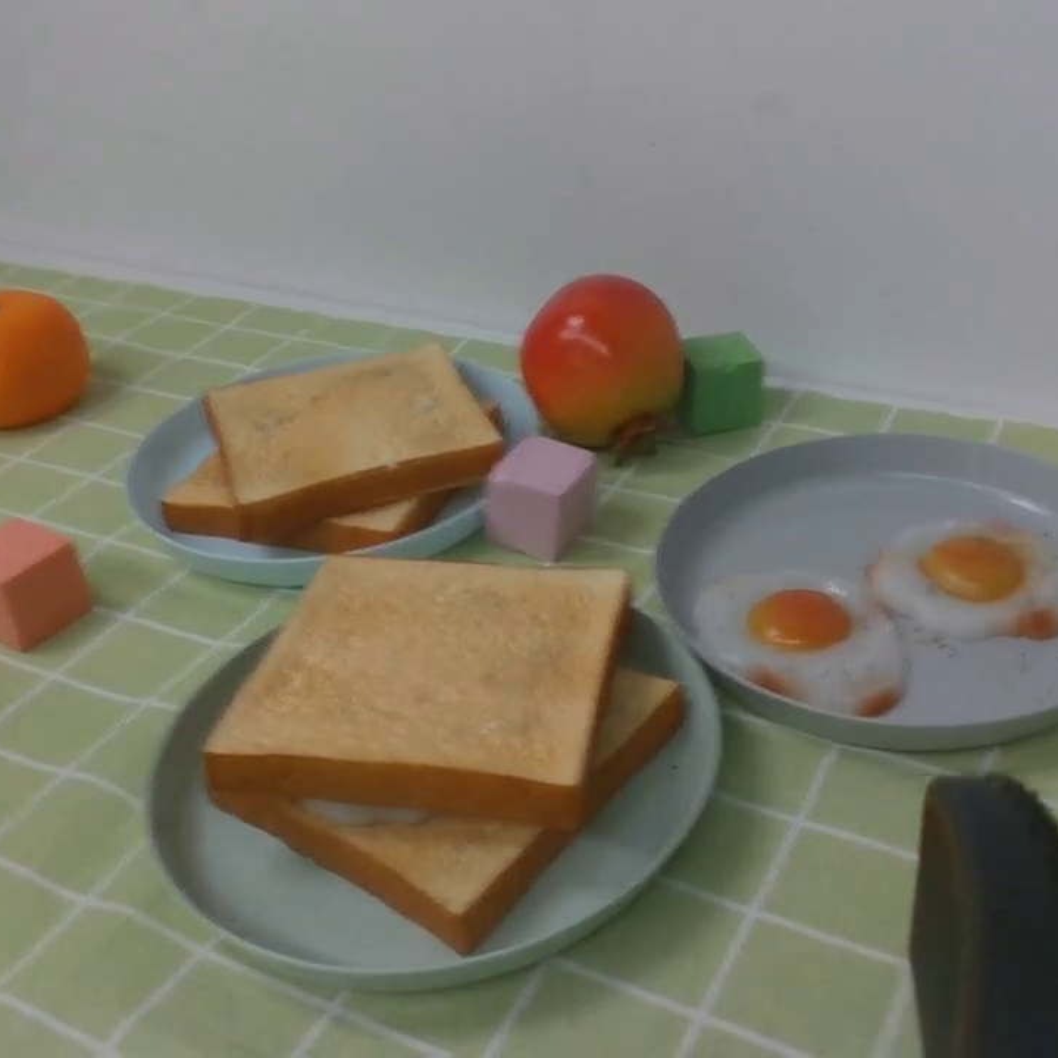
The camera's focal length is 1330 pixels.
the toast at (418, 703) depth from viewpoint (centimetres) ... 42.3
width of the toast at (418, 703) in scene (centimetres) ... 11.6
